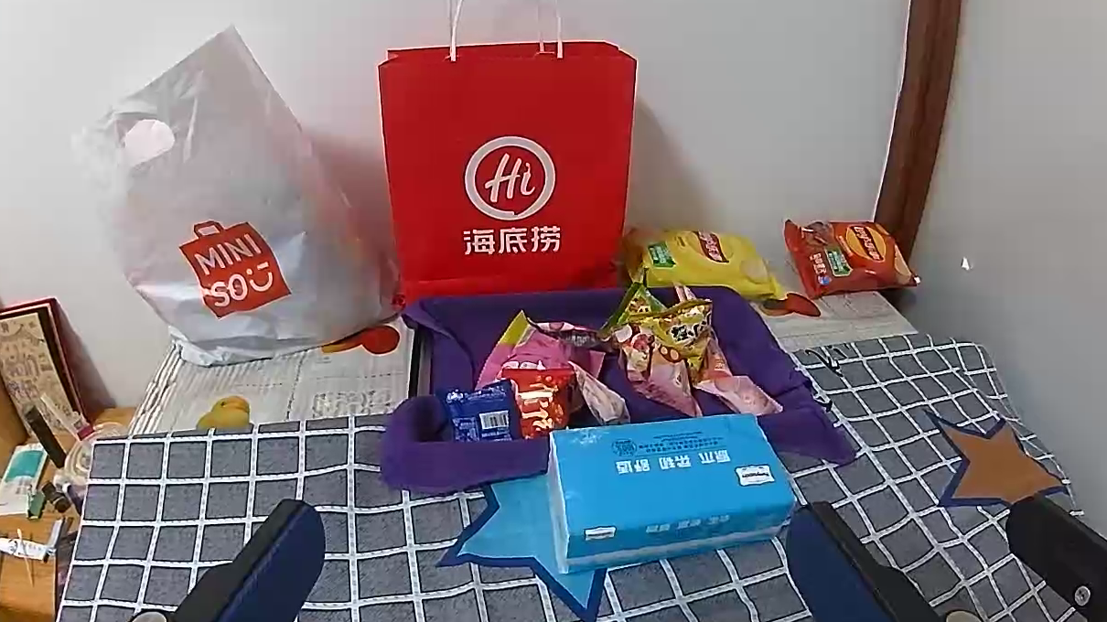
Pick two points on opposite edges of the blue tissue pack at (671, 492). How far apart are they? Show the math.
True size ~ 9.2 cm
Edges: (663, 421), (679, 554)
Size in pixels = sqrt((679 - 663)**2 + (554 - 421)**2) = 134 px
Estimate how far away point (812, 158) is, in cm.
69.0
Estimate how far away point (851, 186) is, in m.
0.724
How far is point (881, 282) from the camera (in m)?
0.667
